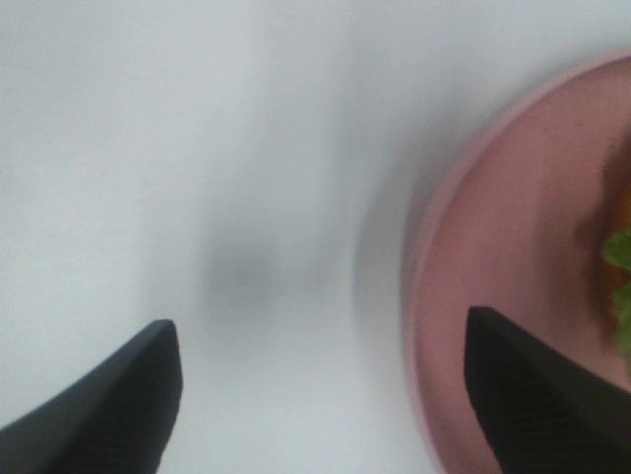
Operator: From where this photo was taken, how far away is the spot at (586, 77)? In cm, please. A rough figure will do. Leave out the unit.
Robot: 17
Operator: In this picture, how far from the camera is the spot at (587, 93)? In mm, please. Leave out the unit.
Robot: 176
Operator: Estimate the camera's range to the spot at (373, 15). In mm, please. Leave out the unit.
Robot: 179
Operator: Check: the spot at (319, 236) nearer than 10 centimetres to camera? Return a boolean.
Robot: False
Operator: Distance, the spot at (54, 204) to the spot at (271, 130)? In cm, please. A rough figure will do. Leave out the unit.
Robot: 8
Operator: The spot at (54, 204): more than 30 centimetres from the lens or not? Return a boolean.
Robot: False
